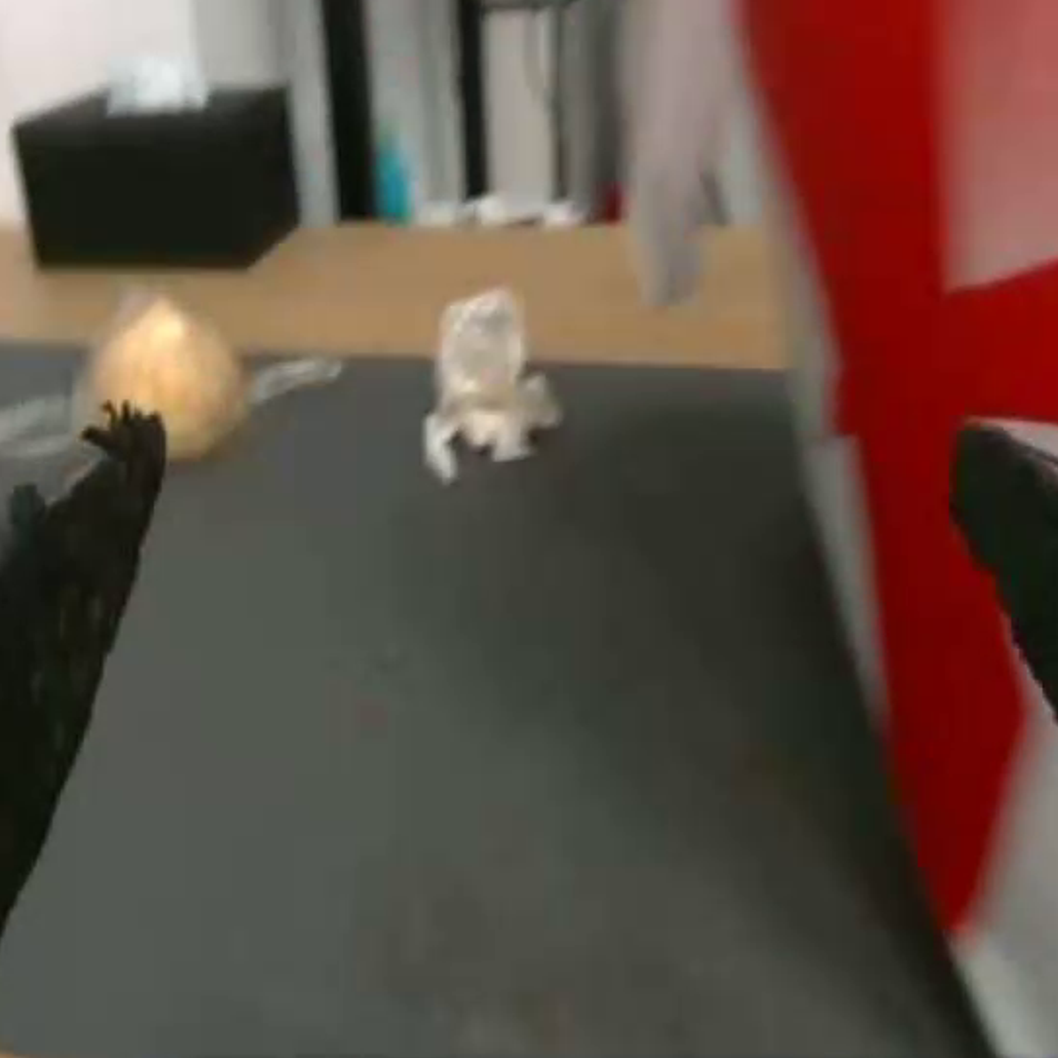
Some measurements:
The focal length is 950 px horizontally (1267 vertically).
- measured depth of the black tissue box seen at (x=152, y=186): 75.9 cm.
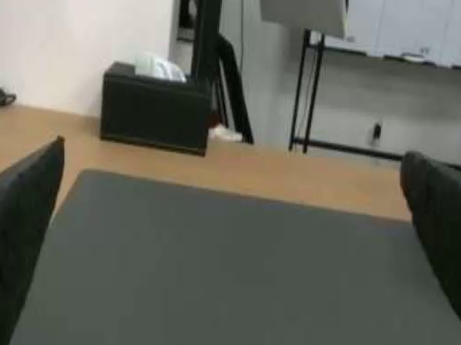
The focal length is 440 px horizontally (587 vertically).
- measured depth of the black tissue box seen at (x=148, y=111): 78.7 cm.
